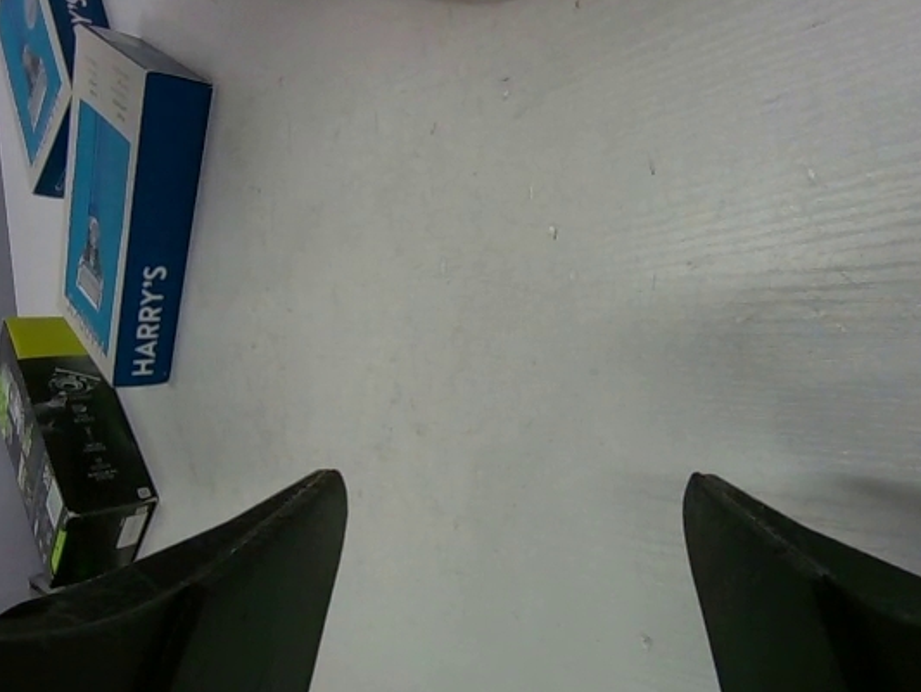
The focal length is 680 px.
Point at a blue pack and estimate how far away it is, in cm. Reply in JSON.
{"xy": [140, 102], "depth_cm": 34.9}
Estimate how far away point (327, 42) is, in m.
0.291
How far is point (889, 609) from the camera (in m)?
0.071
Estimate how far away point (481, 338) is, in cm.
24.3
